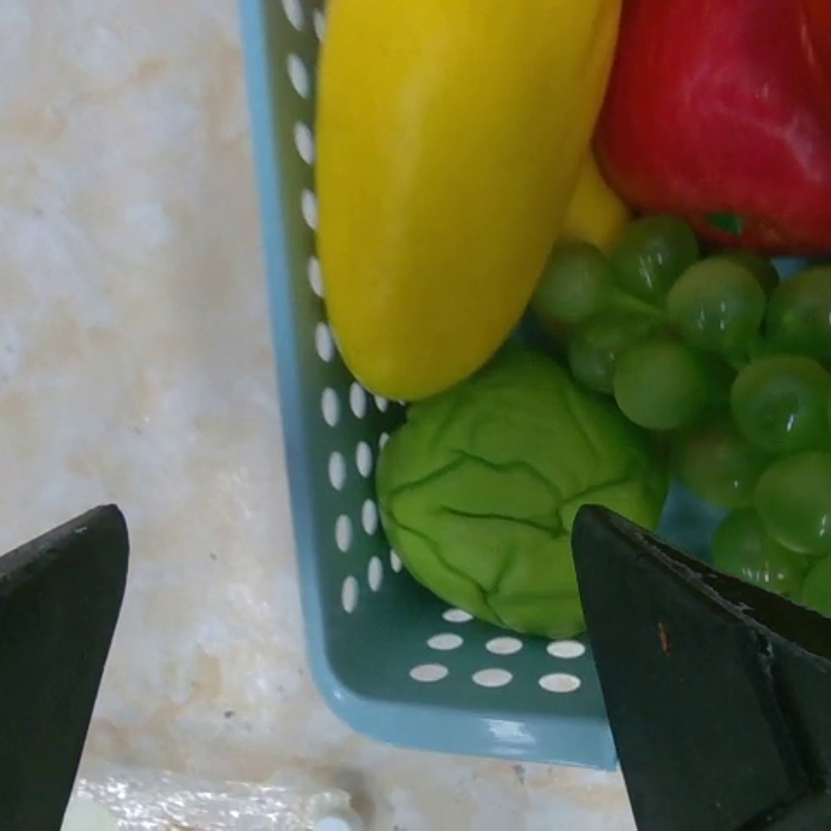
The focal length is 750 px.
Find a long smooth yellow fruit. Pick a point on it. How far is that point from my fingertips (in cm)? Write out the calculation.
Where the fingertips would meet: at (349, 524), depth ~ 14.9 cm
Long smooth yellow fruit: at (463, 82), depth ~ 12.6 cm
Forward = object depth - fingertip depth = 12.6 - 14.9 = -2.3 cm
Right of the fingertips ~ 2.0 cm
Down from the fingertips ~ -7.8 cm
Straight-line distance = sqrt(forward**2 + right**2 + down**2) = sqrt((-2.3)**2 + 2.0**2 + (-7.8)**2) = 8.4 cm
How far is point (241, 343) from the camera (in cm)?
25.9
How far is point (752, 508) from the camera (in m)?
0.147
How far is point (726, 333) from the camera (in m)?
0.145
